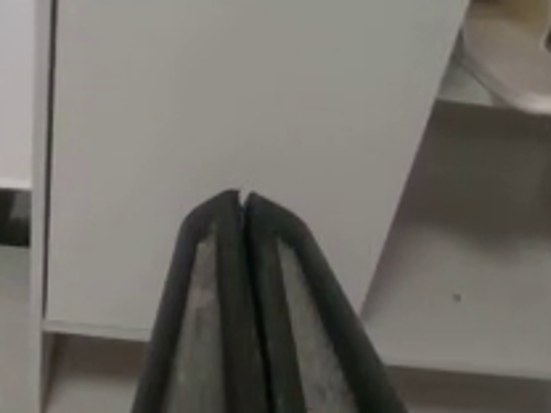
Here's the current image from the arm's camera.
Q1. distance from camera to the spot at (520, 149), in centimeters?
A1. roughly 85.9 cm

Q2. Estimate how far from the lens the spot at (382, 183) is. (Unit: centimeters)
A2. roughly 55.4 cm

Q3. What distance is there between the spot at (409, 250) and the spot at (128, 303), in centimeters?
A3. roughly 28.0 cm

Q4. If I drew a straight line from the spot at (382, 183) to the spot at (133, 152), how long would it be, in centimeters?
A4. roughly 15.5 cm

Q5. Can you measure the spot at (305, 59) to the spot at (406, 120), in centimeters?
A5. roughly 7.5 cm

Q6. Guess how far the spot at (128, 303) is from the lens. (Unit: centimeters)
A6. roughly 58.7 cm

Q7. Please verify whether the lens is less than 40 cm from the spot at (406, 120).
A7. no

